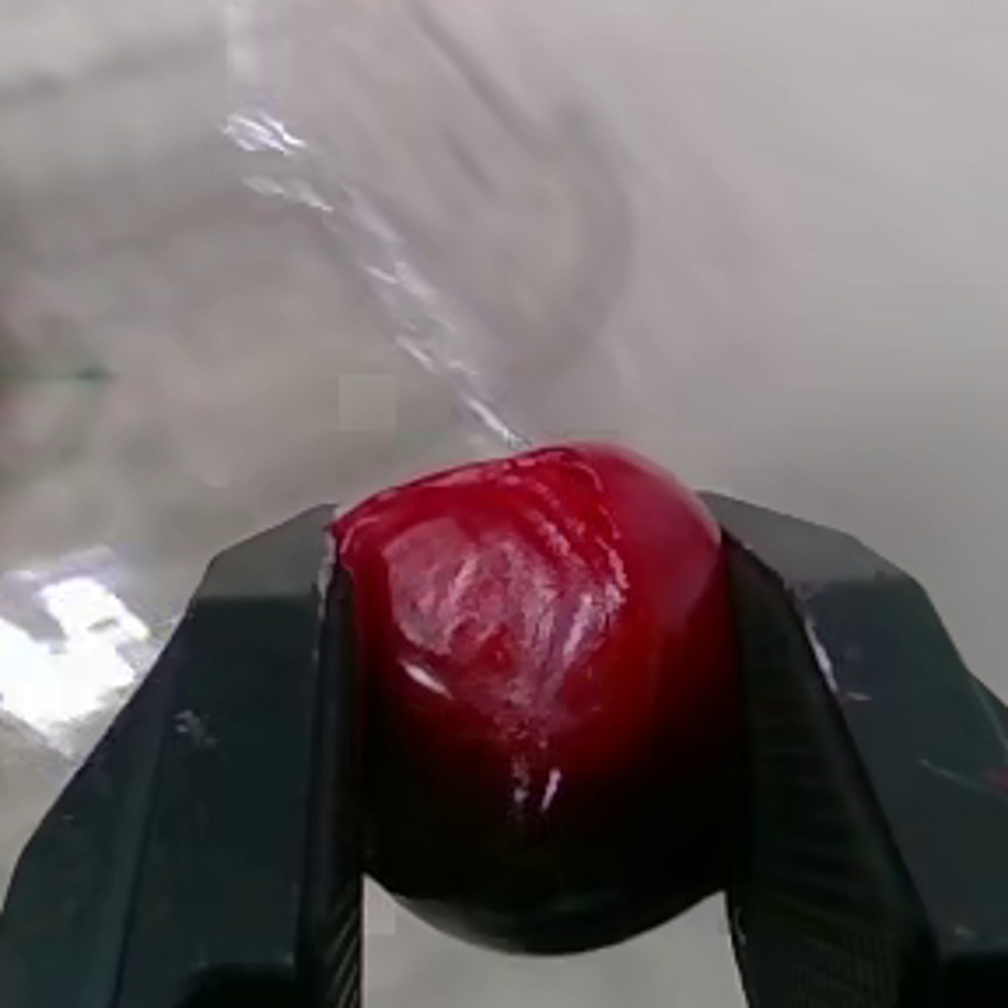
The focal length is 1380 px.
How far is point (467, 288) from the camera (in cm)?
28.7
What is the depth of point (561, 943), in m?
0.082
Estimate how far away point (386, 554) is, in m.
0.085
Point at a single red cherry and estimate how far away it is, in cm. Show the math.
Pixel: (537, 687)
Edges: (523, 452), (569, 950)
Span in the image = √((569 - 523)² + (950 - 452)²) = 500 px
Actual span ≈ 3.0 cm
Depth = focal length × actual span / span in the image = 1380 × 3.0 / 500 = 8.3 cm
